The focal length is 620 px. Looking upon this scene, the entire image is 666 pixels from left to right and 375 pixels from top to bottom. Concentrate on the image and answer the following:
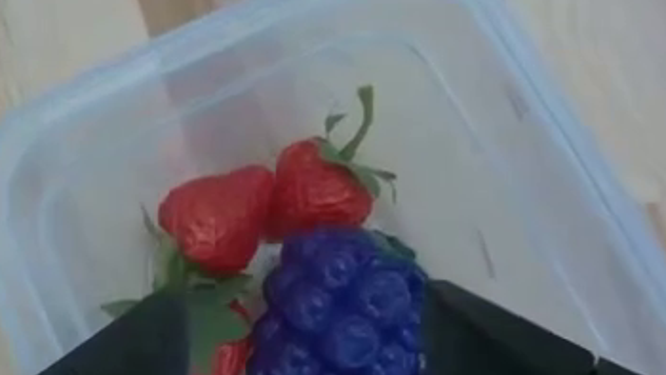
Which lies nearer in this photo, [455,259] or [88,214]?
[88,214]

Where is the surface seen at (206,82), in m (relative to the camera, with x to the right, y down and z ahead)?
(-0.028, -0.023, 0.136)

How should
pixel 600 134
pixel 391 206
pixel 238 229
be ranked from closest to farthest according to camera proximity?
pixel 238 229 < pixel 391 206 < pixel 600 134

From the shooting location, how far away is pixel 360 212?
18.0 cm

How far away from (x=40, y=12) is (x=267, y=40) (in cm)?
11.6

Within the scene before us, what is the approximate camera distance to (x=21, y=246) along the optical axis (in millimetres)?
111

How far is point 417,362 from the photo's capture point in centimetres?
16.0

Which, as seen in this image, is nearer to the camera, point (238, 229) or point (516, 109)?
point (516, 109)

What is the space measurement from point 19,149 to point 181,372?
0.186 feet

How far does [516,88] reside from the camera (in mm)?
143

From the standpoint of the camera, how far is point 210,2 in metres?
0.220

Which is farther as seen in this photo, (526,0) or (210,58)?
(526,0)

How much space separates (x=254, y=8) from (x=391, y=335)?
8.5 centimetres

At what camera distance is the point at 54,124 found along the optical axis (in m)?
0.117

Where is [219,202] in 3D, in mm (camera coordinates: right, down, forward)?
(-31, 4, 167)

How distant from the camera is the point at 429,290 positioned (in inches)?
4.16

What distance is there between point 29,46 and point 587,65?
20.4 centimetres

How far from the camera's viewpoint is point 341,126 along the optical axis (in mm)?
220

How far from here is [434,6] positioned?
146mm

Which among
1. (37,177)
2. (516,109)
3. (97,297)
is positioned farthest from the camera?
(97,297)

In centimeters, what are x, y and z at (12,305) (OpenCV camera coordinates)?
(-6.0, 2.2, 10.8)

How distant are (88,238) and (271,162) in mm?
66

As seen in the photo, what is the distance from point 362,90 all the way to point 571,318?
10.7cm
